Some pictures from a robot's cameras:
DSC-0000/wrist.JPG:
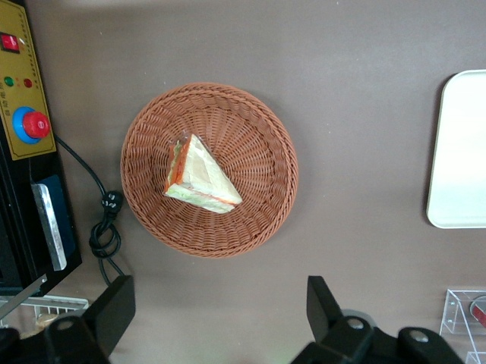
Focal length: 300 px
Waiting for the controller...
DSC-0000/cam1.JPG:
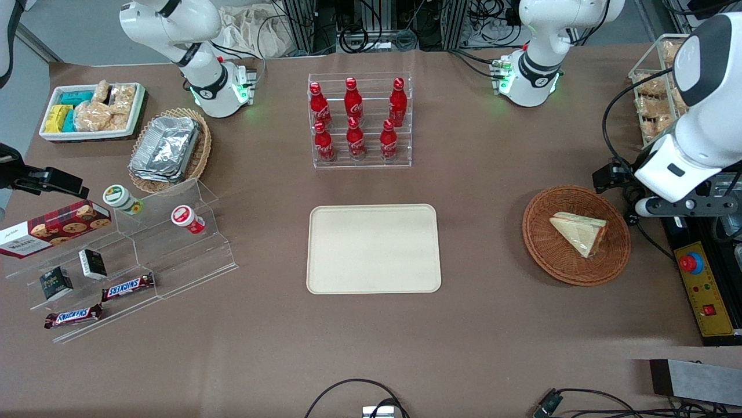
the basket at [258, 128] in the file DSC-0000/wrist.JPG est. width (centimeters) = 29.1
